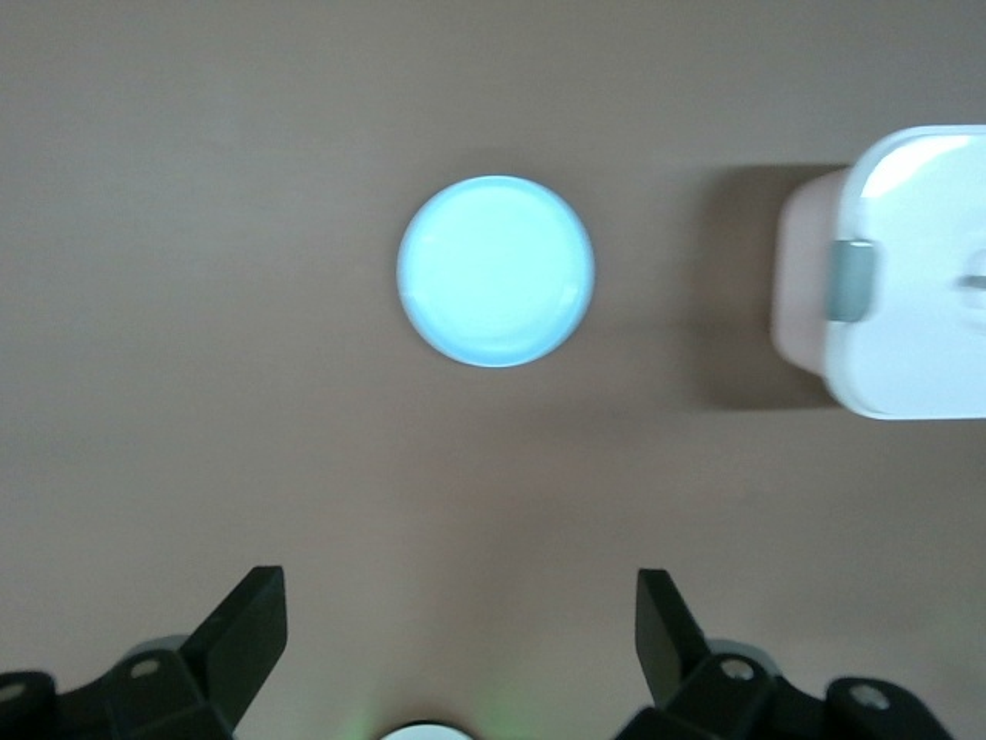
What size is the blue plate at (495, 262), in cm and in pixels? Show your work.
Physical size ≈ 19.4 cm
Edge pixels: (398, 271), (593, 271)
Size in the image = 593 - 398 = 195 px
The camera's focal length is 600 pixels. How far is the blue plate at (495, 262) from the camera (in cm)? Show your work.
Distance = focal length · physical size / size in the image = 600 · 19.4 / 195 = 59.7 cm
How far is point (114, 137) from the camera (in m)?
0.551
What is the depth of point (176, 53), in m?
0.541
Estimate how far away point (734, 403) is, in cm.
65.6
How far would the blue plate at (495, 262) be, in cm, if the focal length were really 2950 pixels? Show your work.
Distance = focal length · physical size / size in the image = 2950 · 19.4 / 195 = 293.5 cm
